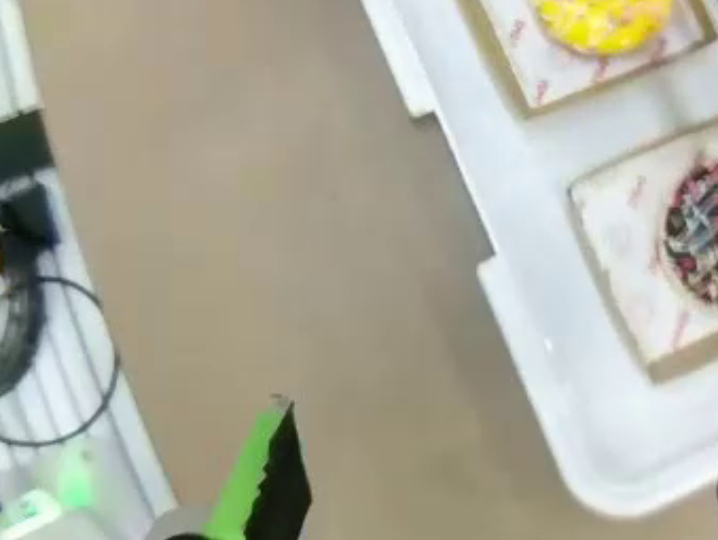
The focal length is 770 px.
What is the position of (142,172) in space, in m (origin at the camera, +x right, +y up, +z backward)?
(-0.148, 0.064, -0.508)

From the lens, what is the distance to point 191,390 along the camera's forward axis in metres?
0.496

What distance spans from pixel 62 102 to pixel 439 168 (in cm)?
27.4

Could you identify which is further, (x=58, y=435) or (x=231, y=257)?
(x=58, y=435)

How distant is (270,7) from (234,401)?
26.3 cm

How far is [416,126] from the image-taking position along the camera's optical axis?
0.486m

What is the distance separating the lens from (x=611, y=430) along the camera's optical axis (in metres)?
0.452

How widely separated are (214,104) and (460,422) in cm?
26.2

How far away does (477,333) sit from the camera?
1.559 feet

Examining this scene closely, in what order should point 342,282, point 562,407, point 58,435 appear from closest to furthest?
1. point 562,407
2. point 342,282
3. point 58,435

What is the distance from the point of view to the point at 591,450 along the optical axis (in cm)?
44.7

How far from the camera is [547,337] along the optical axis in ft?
1.511

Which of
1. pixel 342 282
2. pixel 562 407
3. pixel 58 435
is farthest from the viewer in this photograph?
pixel 58 435

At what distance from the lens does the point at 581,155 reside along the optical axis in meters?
0.464

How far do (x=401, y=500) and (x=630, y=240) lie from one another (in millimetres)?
219

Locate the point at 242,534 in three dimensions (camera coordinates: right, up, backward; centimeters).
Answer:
(-2.0, -4.2, -11.9)

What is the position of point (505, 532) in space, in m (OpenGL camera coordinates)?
(0.089, -0.170, -0.468)

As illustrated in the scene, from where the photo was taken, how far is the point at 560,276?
0.462 metres

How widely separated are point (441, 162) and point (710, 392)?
0.226 m

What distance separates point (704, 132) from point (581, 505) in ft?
0.822

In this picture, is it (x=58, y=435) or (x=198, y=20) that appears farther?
(x=58, y=435)

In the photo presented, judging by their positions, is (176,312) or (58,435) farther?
(58,435)

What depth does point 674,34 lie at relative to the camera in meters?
0.447
